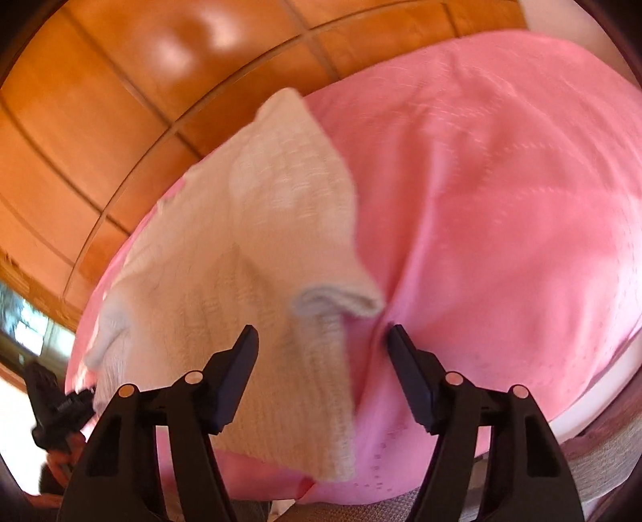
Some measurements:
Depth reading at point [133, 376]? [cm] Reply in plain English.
The distance from the camera to point [133, 376] is 18.0 centimetres.

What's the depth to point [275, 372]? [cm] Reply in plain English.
The scene depth at point [275, 372] is 11.8 centimetres.

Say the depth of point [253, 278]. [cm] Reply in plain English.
From where the picture was taken, point [253, 278] is about 15.3 centimetres away.

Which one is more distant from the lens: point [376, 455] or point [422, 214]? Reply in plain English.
From the camera's viewpoint, the farther of point [376, 455] and point [422, 214] is point [422, 214].

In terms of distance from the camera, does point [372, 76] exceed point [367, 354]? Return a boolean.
True

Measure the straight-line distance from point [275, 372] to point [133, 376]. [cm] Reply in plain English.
As the crow flies, point [275, 372] to point [133, 376] is 18.5 centimetres.

